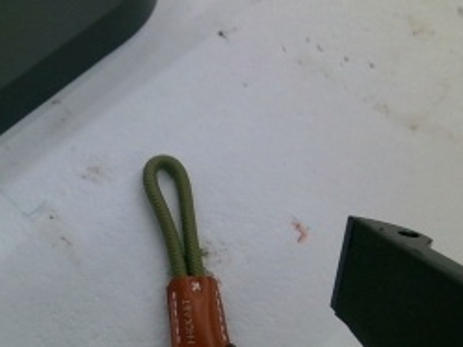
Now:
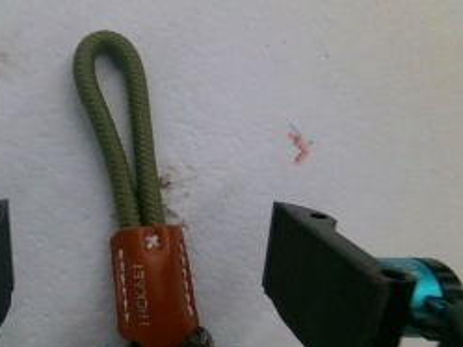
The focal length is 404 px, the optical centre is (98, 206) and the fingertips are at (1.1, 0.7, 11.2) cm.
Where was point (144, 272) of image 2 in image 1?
[190, 306]
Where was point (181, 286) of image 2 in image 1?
[217, 319]
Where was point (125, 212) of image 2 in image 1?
[177, 268]
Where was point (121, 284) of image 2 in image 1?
[174, 317]
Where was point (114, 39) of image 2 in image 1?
[169, 160]
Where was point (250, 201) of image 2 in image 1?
[265, 267]
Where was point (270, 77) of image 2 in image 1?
[276, 185]
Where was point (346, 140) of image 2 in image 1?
[334, 227]
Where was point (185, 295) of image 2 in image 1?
[220, 326]
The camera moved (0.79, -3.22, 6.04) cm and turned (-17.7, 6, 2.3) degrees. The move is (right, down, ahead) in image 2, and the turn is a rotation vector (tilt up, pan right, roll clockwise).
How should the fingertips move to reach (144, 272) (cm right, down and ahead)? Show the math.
In image 1: (190, 306)
Lens distortion: small
Corrected for the turn = (190, 306) rotated by (17.7, -6, -2.3) degrees = (146, 176)
Disparity in y = 176 − 272 = -96 px
Pixels from centre = 176 − 206 = -30 px
Depth = (focal length × move down − pixels from centre × move ahead) / disparity = (404 × (-3.22) − (-30) × 6.04) / (-96) = (-1300.88 − (-181.2)) / (-96) = -1119.68 / (-96) = 11.7 cm
Right of the camera = (x − centre x) × depth / focal length = (144 − 98) × 11.7 / 404 = 1.3 cm
Down from the camera = (y − centre y) × depth / focal length = (272 − 206) × 11.7 / 404 = 1.9 cm
Offset = (right, down, depth) − fingertips = (1.3, 1.9, 11.7) − (1.1, 0.7, 11.2) = (0.2, 1.2, 0.5) cm
Would the fingertips close on that exact spot? maybe
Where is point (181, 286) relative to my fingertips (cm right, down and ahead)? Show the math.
In image 1: (217, 319)
Lens distortion: small
Corrected for the turn = (217, 319) rotated by (17.7, -6, -2.3) degrees = (170, 186)
Disparity in y = 186 − 286 = -100 px
Pixels from centre = 186 − 206 = -20 px
Depth = (focal length × move down − pixels from centre × move ahead) / disparity = (404 × (-3.22) − (-20) × 6.04) / (-100) = (-1300.88 − (-120.8)) / (-100) = -1180.08 / (-100) = 11.8 cm
Right of the camera = (x − centre x) × depth / focal length = (181 − 98) × 11.8 / 404 = 2.4 cm
Down from the camera = (y − centre y) × depth / focal length = (286 − 206) × 11.8 / 404 = 2.3 cm
Offset = (right, down, depth) − fingertips = (2.4, 2.3, 11.8) − (1.1, 0.7, 11.2) = (1.3, 1.6, 0.6) cm
Would the fingertips close on that exact spot? maybe
